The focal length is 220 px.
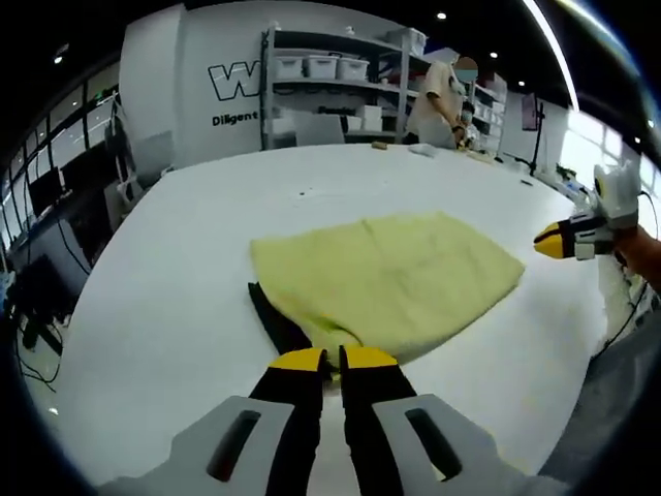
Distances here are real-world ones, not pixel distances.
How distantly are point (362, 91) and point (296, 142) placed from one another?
1534 mm

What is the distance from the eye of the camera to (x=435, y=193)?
0.508 metres

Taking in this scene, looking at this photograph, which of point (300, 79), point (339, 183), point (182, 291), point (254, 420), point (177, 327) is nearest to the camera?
point (254, 420)

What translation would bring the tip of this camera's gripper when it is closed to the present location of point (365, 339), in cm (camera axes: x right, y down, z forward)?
(2.9, 3.0, 5.5)

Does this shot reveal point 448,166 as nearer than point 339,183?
No

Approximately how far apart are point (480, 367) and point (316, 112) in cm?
281.6

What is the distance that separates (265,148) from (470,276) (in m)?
2.545

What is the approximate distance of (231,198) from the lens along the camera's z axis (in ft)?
1.460

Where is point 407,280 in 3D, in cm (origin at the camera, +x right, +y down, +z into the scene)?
(8.5, 3.9, 24.8)

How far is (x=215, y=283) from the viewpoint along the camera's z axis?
0.236 metres

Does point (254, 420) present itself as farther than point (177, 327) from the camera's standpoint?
No

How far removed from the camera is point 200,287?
0.753 ft

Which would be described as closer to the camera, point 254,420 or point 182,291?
point 254,420

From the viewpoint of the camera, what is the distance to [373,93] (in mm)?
2403

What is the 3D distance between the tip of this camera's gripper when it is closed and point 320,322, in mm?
71

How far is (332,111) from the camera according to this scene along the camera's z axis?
2.378 m

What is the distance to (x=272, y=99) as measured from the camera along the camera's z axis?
1.553 meters

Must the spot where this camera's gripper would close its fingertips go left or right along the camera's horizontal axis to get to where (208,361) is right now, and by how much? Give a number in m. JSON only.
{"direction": "left", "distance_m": 0.114}

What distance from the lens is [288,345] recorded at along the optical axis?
0.172 metres

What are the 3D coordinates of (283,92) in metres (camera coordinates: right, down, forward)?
(-0.594, -1.783, 2.002)

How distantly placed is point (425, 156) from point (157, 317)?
1122 millimetres

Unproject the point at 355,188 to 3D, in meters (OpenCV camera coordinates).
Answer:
(0.048, -0.138, 0.496)

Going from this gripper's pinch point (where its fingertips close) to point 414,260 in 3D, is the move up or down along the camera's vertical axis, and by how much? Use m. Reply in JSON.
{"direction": "up", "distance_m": 0.033}

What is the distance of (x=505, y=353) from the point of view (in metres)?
0.157

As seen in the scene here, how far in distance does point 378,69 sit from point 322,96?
96.9cm

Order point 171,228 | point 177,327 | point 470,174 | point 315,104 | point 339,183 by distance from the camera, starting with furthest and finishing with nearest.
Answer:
point 315,104 > point 470,174 > point 339,183 > point 171,228 > point 177,327

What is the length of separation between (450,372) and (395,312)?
85 millimetres
